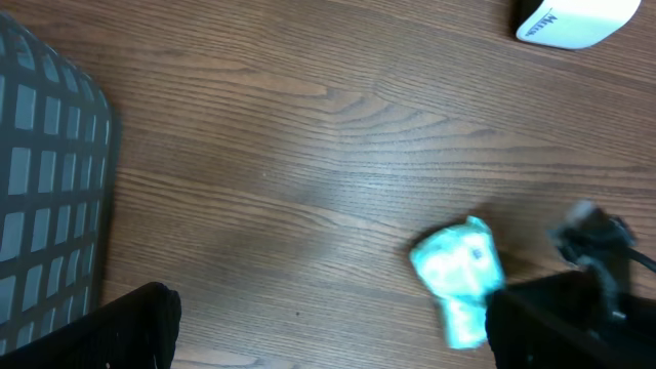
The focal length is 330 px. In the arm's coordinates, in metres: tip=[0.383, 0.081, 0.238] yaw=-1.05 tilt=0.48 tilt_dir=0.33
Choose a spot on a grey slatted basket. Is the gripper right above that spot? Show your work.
Grey slatted basket: pixel (59, 126)
Going straight down, the gripper lands at: (303, 221)
Gap right in the image ≈ -0.162 m
Gap up in the image ≈ 0.071 m
Image right, in the arm's axes = (cos(yaw), sin(yaw)) = (cos(-1.05), sin(-1.05)) = (0.498, -0.867)
Image up, in the arm's axes = (-sin(yaw), cos(yaw)) = (0.867, 0.498)
Move = gap right × image right + gap up × image up = -0.162 × (0.498, -0.867) + 0.071 × (0.867, 0.498) = (-0.019, 0.176) m
New position = tip + move = (0.383, 0.081) + (-0.019, 0.176) = (0.364, 0.257) m
Distance to move = √((-0.019)² + 0.176²) = 0.177 m
Lined up (within 0.02 m)? 0.177 ≥ 0.02, so no
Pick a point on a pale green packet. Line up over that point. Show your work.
Pale green packet: pixel (454, 259)
Going straight down, the gripper lands at: (303, 221)
Gap right in the image ≈ 0.145 m
Gap up in the image ≈ -0.034 m
Image right, in the arm's axes = (cos(yaw), sin(yaw)) = (cos(-1.05), sin(-1.05)) = (0.498, -0.867)
Image up, in the arm's axes = (-sin(yaw), cos(yaw)) = (0.867, 0.498)
Move = gap right × image right + gap up × image up = 0.145 × (0.498, -0.867) + (-0.034) × (0.867, 0.498) = (0.043, -0.143) m
New position = tip + move = (0.383, 0.081) + (0.043, -0.143) = (0.426, -0.062) m
Distance to move = √(0.043² + (-0.143)²) = 0.149 m
Lined up before the move (within 0.02 m)? 0.149 ≥ 0.02, so no
